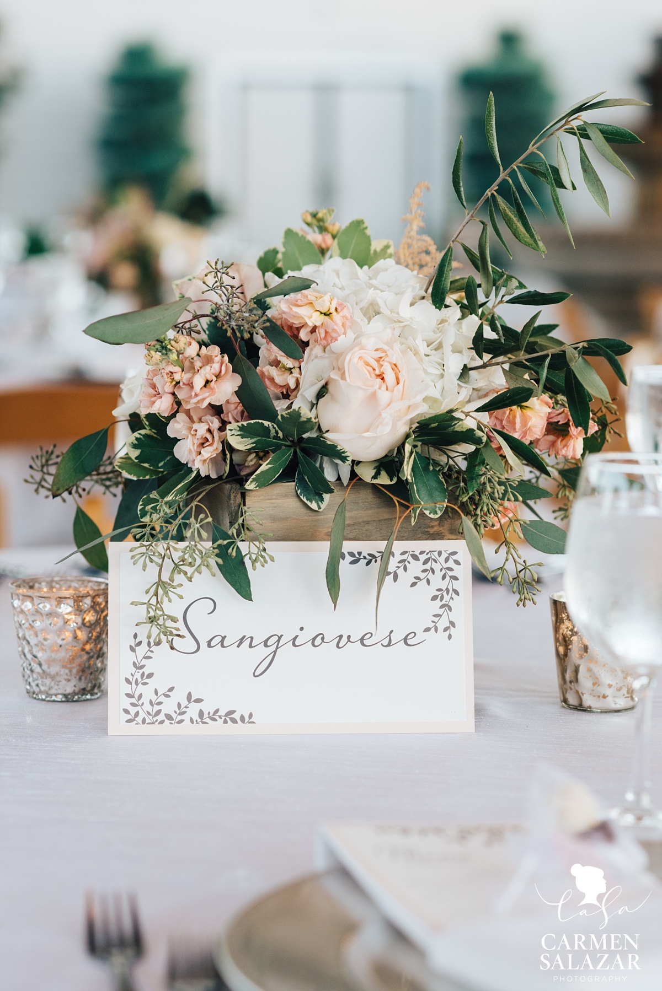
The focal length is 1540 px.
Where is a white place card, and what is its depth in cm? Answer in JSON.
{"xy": [299, 647], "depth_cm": 91.6}
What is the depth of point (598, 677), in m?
0.932
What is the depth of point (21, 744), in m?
0.874
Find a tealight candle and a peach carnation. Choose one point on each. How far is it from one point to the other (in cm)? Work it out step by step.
Tealight candle: at (62, 635), depth: about 93.1 cm
Peach carnation: at (314, 316), depth: about 87.0 cm
Gap in the image plane: about 24.2 cm
Depth gap = 93.1 - 87.0 = 6.1 cm
Straight-line distance = sqrt(gap in the image plane^2 + depth gap^2) = sqrt(24.2^2 + 6.1^2) = 25.0 cm
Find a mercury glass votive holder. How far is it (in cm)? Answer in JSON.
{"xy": [586, 669], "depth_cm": 93.3}
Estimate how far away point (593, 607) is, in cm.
73.3
